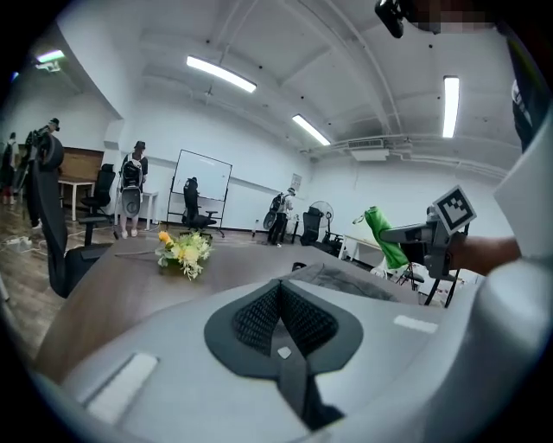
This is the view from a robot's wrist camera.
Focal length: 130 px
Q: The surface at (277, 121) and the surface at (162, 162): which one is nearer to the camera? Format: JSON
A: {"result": "surface at (162, 162)"}
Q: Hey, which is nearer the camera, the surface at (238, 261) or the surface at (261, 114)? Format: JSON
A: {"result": "surface at (238, 261)"}
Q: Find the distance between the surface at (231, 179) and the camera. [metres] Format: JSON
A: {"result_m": 3.20}
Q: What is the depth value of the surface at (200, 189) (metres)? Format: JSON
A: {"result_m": 2.55}
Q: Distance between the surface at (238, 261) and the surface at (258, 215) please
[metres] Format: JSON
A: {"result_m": 3.46}
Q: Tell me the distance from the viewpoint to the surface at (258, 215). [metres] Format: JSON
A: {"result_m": 3.93}
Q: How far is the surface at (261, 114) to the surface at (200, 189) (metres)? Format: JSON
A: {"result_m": 2.42}
